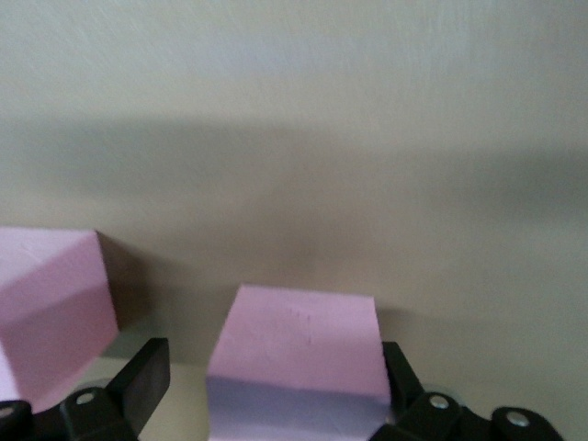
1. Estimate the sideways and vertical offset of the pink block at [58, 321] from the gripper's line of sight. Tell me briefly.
Move the gripper 87 millimetres to the left and 25 millimetres up.
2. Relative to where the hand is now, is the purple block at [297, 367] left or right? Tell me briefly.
Hmm, right.
